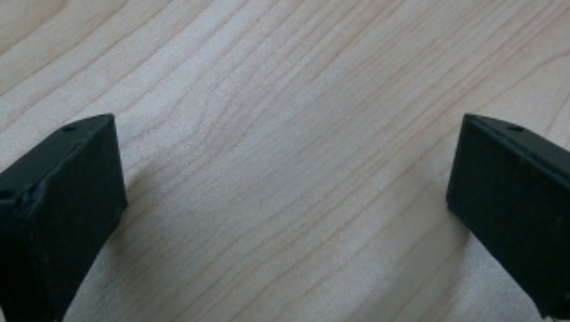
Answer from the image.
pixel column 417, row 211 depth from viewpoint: 10.4 cm
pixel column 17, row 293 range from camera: 6.2 cm
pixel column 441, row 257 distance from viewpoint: 10.0 cm
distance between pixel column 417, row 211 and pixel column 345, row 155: 2.3 cm
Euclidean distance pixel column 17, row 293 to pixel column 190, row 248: 4.0 cm
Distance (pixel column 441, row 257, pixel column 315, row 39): 7.1 cm
